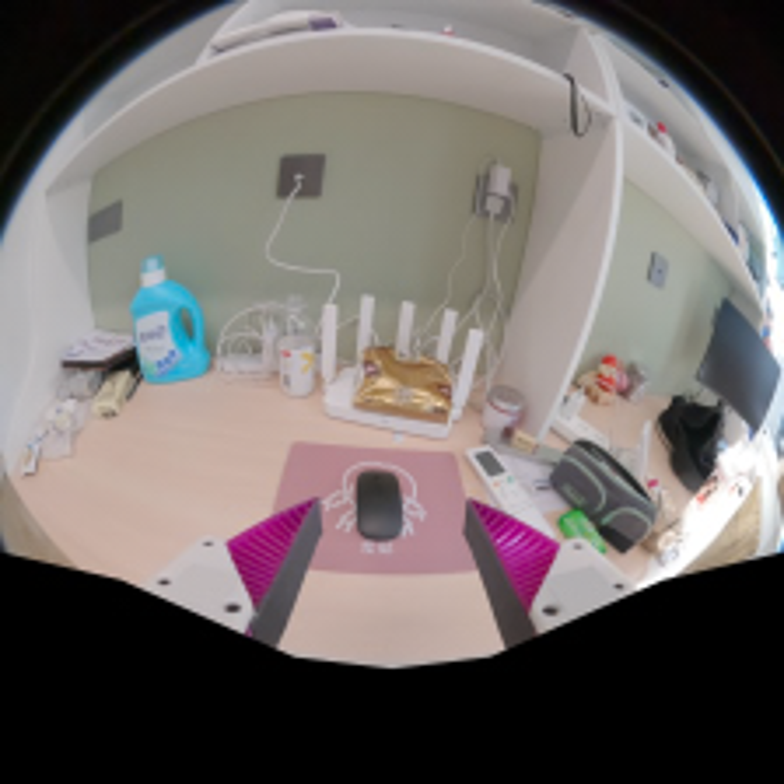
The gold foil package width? around 8.9 cm
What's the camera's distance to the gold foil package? around 48.4 cm
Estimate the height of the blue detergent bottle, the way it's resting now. around 24.6 cm
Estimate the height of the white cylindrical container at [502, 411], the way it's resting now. around 7.1 cm
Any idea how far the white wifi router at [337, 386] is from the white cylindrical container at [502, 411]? around 29.6 cm
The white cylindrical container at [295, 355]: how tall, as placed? around 11.5 cm
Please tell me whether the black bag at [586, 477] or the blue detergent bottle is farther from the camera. the blue detergent bottle
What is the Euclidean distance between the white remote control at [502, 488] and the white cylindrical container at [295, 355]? around 39.4 cm
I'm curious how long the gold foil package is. around 14.4 cm
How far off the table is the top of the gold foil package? around 11.9 cm
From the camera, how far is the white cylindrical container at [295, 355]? around 50.5 cm
